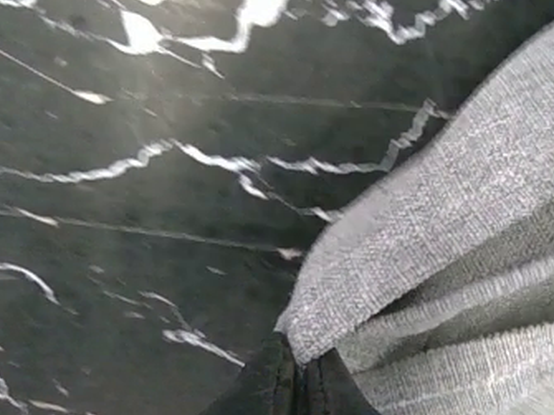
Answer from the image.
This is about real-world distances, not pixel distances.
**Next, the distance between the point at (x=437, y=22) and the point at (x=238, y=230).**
2.9 in

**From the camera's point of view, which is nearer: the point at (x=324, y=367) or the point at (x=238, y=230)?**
the point at (x=324, y=367)

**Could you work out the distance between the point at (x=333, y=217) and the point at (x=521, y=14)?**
2.8 in

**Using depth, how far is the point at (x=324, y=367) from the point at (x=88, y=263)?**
3.5 in

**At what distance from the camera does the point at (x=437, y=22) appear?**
7.2 in

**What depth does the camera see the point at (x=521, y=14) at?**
7.2 in

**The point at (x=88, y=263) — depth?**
7.4 in

